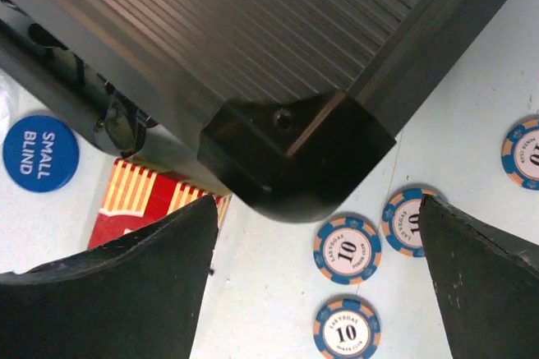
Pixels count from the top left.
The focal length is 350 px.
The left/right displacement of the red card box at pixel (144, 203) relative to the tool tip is 97 millimetres to the left.
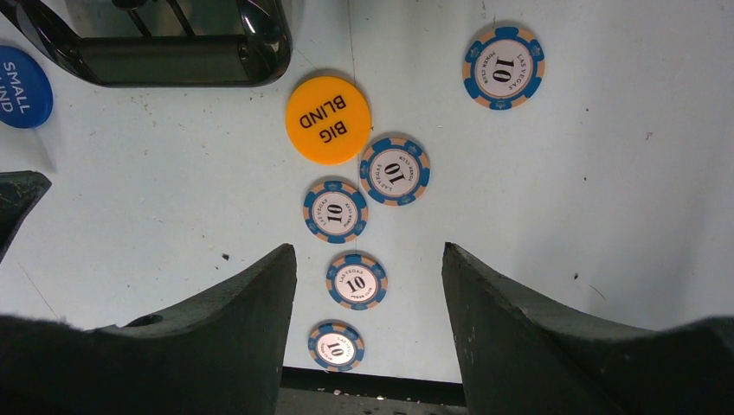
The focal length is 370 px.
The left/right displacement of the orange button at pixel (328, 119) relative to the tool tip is 23 millimetres to the left.
